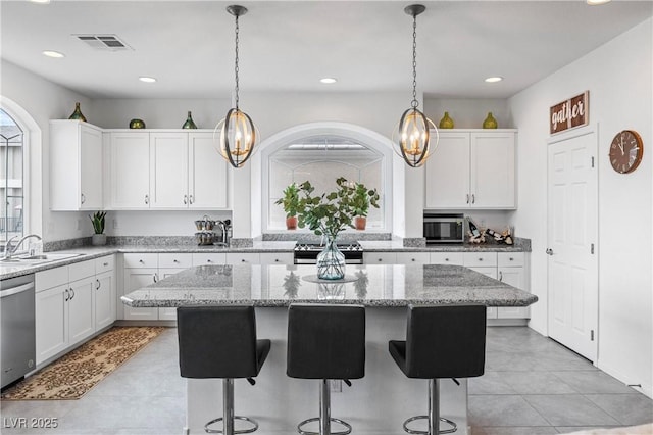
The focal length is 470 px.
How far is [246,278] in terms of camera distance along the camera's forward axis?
298 cm

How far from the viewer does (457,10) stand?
314 centimetres

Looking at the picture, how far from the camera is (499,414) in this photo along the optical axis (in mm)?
3105

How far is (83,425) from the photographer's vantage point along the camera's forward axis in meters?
2.94

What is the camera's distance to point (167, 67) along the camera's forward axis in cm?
445

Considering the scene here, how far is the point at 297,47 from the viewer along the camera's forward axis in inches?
152

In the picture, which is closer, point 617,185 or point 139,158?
point 617,185

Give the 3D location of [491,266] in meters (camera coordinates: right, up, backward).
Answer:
(1.83, -0.54, -5.23)

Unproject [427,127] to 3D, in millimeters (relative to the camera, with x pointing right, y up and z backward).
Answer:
(657, 591, -3076)

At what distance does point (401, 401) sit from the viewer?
274 centimetres

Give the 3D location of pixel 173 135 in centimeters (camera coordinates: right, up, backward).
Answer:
(-178, 96, -548)

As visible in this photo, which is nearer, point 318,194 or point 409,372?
point 409,372

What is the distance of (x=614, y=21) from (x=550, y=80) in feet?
4.54

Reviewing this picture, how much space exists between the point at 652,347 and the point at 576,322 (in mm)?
964

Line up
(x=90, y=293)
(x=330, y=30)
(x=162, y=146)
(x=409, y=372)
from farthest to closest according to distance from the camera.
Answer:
1. (x=162, y=146)
2. (x=90, y=293)
3. (x=330, y=30)
4. (x=409, y=372)

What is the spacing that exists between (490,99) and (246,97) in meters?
2.97

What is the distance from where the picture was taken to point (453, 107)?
580 cm

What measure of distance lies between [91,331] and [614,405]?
14.9ft

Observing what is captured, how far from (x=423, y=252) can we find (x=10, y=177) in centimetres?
421

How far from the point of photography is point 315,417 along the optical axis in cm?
272

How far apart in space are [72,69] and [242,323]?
11.9 ft

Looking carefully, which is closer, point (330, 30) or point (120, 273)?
point (330, 30)

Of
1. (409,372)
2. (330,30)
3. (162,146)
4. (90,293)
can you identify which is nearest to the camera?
(409,372)
